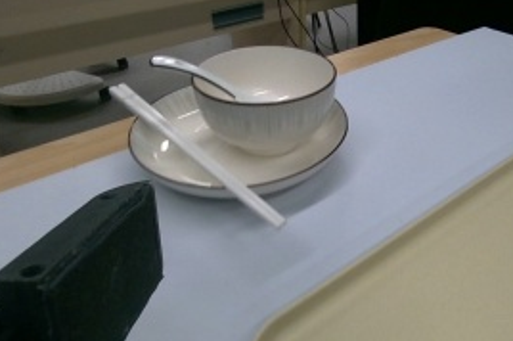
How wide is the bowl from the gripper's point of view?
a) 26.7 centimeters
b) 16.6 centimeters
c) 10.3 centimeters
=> c
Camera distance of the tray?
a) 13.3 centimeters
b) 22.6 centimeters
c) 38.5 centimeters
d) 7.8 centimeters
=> b
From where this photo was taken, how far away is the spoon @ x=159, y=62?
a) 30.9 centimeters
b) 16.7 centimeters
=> a
